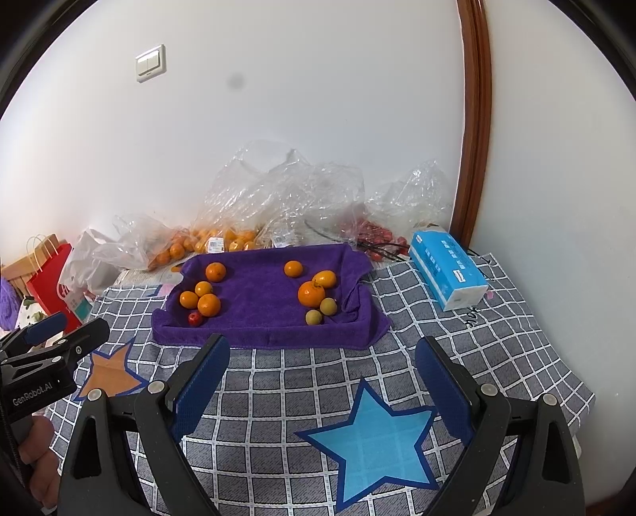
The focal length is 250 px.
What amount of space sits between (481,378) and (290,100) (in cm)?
63.3

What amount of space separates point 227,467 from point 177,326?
0.241 meters

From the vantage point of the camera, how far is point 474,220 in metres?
0.588

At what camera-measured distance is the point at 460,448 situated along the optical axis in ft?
0.644

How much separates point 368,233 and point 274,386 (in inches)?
14.44

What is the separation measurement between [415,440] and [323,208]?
1.329 feet

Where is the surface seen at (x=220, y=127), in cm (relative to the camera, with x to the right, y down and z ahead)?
(-23.9, -33.3, 46.5)

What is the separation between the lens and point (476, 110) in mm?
424

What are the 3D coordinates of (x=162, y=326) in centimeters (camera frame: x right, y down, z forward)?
(-25.7, 9.0, 32.6)

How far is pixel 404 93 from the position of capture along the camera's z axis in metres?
0.442

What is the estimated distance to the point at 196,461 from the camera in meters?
0.197

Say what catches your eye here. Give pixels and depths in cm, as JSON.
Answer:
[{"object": "checked cloth", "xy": [318, 376], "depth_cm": 30.4}, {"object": "blue tissue pack", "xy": [446, 273], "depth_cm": 36.1}]

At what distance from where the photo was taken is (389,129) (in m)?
0.500

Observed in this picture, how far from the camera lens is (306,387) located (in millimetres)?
292

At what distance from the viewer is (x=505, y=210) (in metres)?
0.456

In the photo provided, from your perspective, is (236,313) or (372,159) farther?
(372,159)

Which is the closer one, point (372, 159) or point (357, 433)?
point (357, 433)

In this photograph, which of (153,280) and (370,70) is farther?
(153,280)
